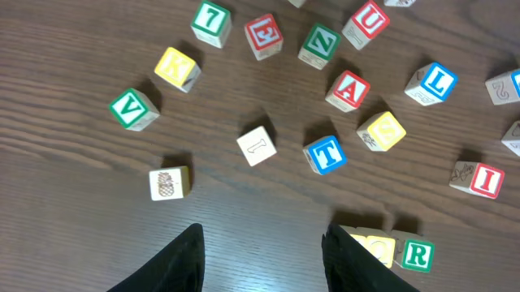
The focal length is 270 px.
After swapping the positions of the yellow-faced cube near (177, 69) and the blue-lettered cube near (326, 156) in an editor, which side of the yellow-faced cube near (177, 69) is the blue-lettered cube near (326, 156) on, left or right? left
Trading the positions of the red-lettered cube near (262, 31) and the yellow-faced cube near (177, 69), which of them, the yellow-faced cube near (177, 69) or the red-lettered cube near (262, 31), moves to the left? the red-lettered cube
